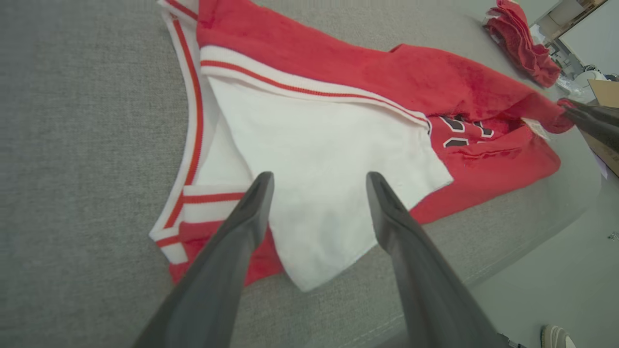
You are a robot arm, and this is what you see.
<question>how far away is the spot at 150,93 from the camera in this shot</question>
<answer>13.4 cm</answer>
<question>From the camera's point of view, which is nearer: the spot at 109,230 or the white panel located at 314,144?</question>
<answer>the spot at 109,230</answer>
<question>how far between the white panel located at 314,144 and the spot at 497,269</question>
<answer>23.4 cm</answer>
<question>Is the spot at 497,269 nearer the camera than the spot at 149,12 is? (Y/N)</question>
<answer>N</answer>
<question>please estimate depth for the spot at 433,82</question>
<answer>21.4 cm</answer>
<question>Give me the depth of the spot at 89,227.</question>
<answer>10.3 cm</answer>
